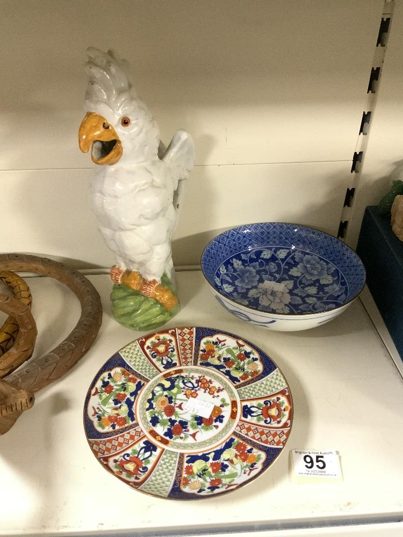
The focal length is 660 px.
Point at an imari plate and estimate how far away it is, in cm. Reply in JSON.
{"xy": [188, 413], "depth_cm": 82.6}
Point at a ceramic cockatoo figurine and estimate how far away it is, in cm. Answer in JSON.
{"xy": [134, 191], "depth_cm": 81.8}
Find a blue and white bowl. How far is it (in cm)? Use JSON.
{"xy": [282, 275], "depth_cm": 99.6}
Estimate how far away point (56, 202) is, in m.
0.988
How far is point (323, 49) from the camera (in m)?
0.873
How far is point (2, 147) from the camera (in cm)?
93.3
